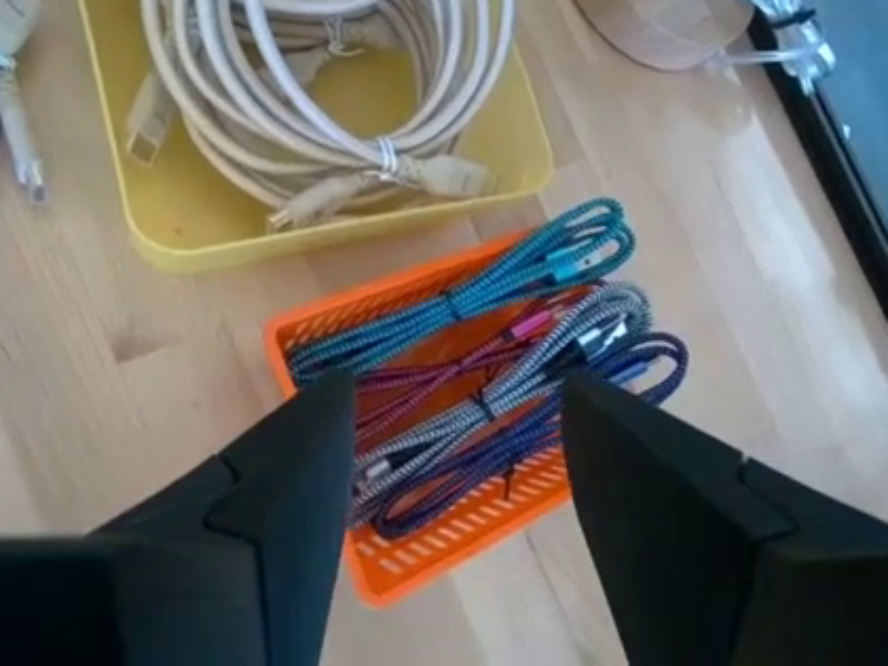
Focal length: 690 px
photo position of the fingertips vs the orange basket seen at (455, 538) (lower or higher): Higher
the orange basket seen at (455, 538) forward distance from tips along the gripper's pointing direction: 5 inches
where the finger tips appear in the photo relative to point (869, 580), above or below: Above
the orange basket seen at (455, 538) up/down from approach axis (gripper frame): Down by 5 inches
